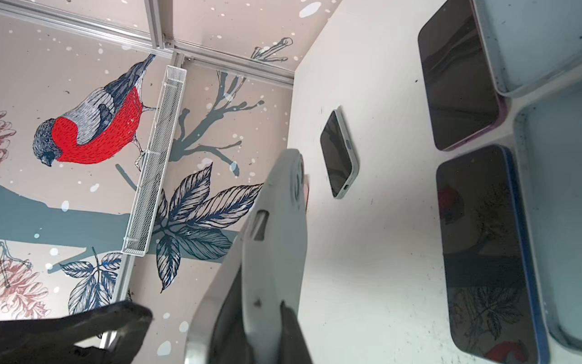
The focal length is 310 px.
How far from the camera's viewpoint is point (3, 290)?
0.676m

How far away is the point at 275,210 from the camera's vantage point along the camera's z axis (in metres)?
0.133

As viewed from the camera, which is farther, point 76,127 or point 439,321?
point 76,127

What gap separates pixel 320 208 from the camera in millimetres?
588

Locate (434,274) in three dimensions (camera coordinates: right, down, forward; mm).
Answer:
(134, 79, 313)

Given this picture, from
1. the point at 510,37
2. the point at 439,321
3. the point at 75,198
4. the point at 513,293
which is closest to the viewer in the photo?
the point at 513,293

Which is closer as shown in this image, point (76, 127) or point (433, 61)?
point (433, 61)

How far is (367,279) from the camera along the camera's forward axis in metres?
0.414

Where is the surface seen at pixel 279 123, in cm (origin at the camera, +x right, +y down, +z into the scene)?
(-3.8, -17.3, 94.9)

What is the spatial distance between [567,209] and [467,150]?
0.298ft

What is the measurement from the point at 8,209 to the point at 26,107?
0.244 metres

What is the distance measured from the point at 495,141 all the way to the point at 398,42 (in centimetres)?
21.0

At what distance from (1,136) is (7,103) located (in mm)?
80

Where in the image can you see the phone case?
[274, 249]

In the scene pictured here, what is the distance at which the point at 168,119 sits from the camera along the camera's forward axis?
783mm

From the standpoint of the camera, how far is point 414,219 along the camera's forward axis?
34.8 cm

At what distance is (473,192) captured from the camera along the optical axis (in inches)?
10.77

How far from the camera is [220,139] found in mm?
886
